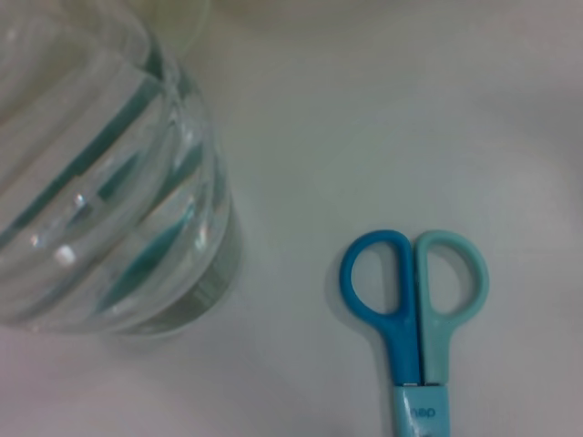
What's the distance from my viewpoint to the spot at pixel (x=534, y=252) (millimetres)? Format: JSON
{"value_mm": 209}
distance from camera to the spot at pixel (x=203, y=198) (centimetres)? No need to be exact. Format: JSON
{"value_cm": 10}
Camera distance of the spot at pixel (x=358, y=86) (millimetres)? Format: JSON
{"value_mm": 222}
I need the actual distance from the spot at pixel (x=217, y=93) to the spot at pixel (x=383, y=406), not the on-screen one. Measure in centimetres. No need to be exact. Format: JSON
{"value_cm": 13}
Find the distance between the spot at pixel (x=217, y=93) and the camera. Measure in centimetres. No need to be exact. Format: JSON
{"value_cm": 22}
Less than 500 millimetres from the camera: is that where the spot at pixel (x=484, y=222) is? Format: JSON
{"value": true}
